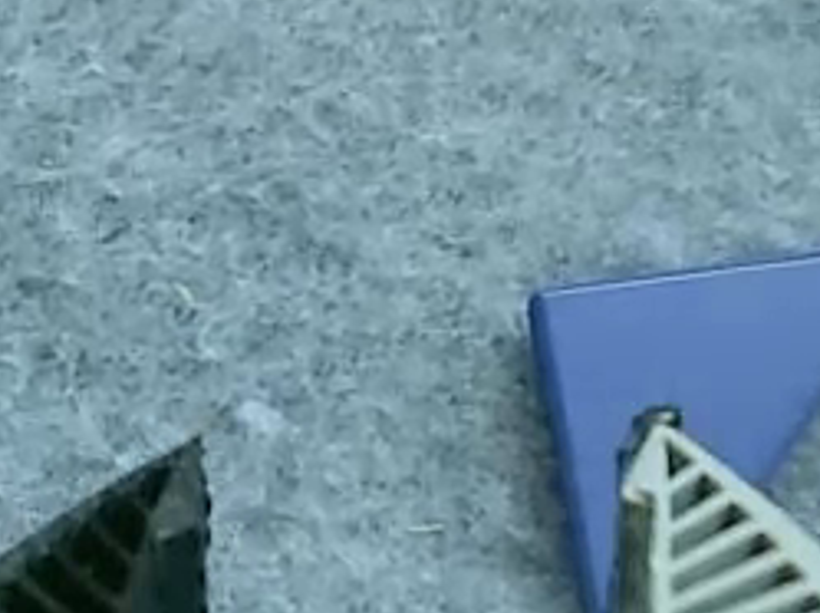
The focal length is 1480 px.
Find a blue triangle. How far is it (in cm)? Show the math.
Pixel: (703, 350)
Edge pixels: (532, 299), (769, 472)
Apparent size = sqrt((769 - 532)^2 + (472 - 299)^2) = 293 px
Real size ≈ 3.3 cm
Distance from the camera = focal length * real size / apparent size = 1480 * 3.3 / 293 = 16.7 cm
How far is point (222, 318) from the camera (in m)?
0.19
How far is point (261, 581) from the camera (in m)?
0.18
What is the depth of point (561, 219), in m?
0.19
